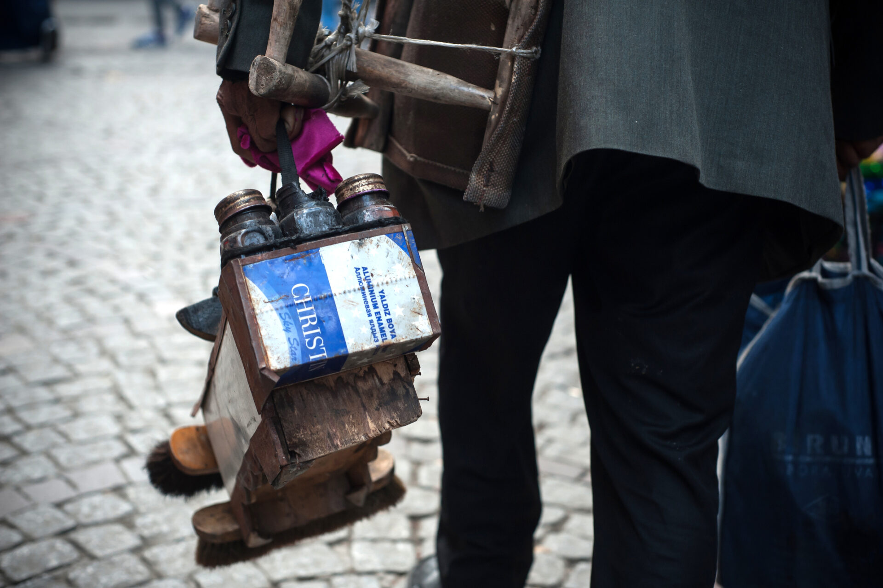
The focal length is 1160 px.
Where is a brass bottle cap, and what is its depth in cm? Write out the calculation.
Location: (239, 204)
Edges: (215, 212), (263, 197)
Size in the image = √((263 − 215)² + (212 − 197)²) = 50 px
Physical size ≈ 5.3 cm
Depth = focal length × physical size ÷ size in the image = 1160 × 5.3 ÷ 50 = 123.0 cm
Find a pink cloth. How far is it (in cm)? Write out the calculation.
Location: (304, 151)
Edges: (239, 144), (330, 152)
Size in the image = √((330 − 239)² + (152 − 144)²) = 91 px
Physical size ≈ 10.3 cm
Depth = focal length × physical size ÷ size in the image = 1160 × 10.3 ÷ 91 = 131.3 cm
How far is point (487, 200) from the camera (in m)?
1.319
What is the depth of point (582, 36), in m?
1.199
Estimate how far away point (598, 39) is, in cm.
119.4
